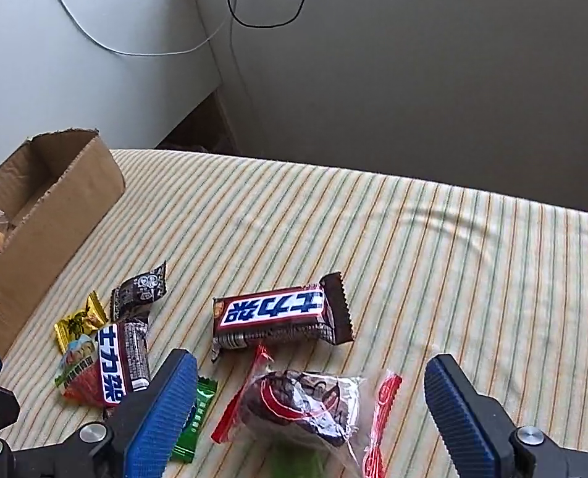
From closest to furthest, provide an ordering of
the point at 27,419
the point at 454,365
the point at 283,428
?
the point at 454,365 < the point at 283,428 < the point at 27,419

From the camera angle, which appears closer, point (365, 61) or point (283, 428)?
point (283, 428)

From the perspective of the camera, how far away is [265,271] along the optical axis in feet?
0.767

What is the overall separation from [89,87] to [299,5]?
355mm

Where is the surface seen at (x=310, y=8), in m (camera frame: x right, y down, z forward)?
(0.023, -0.379, 0.542)

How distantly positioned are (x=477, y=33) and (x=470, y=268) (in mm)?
439

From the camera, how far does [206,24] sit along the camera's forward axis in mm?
643

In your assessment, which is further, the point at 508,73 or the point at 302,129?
the point at 302,129

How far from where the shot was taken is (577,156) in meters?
0.501

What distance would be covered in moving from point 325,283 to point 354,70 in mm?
505

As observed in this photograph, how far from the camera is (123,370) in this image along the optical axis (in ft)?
0.607

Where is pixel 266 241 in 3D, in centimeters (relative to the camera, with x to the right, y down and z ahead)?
(-1.8, 0.2, 24.9)

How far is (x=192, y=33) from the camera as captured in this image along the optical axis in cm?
63.8

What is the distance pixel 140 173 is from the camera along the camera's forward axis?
0.340 meters

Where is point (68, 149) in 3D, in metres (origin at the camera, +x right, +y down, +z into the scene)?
(-0.234, -0.096, 0.338)

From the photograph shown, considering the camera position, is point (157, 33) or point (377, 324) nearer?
point (377, 324)

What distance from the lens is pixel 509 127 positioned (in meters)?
0.534

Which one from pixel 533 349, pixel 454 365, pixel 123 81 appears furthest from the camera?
pixel 123 81

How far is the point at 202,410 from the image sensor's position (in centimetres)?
17.7

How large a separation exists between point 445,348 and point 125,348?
0.569 feet

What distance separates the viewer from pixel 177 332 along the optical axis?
8.56 inches

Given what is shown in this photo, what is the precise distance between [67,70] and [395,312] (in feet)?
1.742

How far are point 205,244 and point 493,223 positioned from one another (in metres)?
0.193
